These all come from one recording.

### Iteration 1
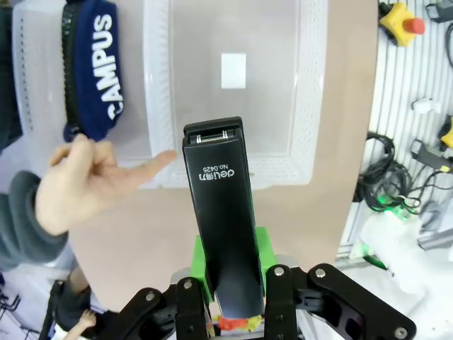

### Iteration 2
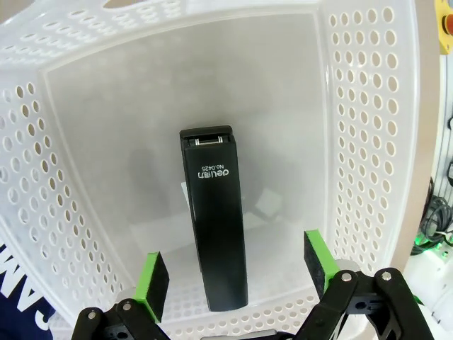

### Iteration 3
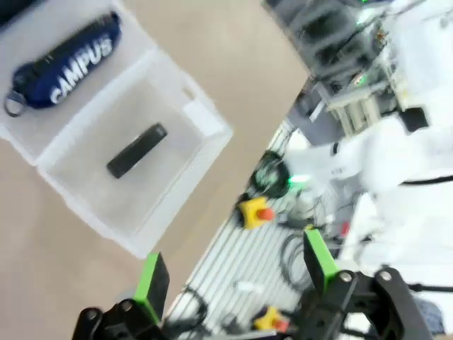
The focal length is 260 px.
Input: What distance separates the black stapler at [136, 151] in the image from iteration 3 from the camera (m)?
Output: The black stapler at [136, 151] in the image from iteration 3 has a depth from the camera of 0.408 m.
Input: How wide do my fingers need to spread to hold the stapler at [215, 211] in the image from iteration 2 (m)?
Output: The breadth of the stapler at [215, 211] in the image from iteration 2 is about 0.028 m.
